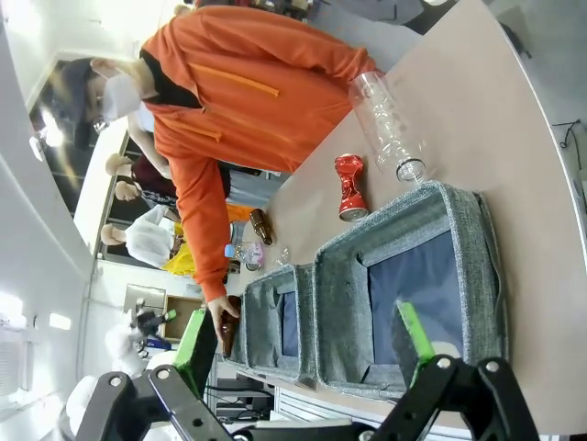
### What's the range from the camera to the surface at column 541, row 62?
approximately 1.01 m

### For the surface at column 30, row 155 and the surface at column 70, row 298, which is farther from the camera?
the surface at column 70, row 298

### Is the surface at column 151, row 245 more distant from the camera than 1 m? Answer yes or no.
yes

### How far back from the lens is the surface at column 245, row 391?
approximately 2.52 m

### What distance separates the surface at column 109, row 107 from the camera?
approximately 0.66 m

### How far is the surface at column 94, row 282 from the surface at column 541, row 62?
approximately 6.08 m

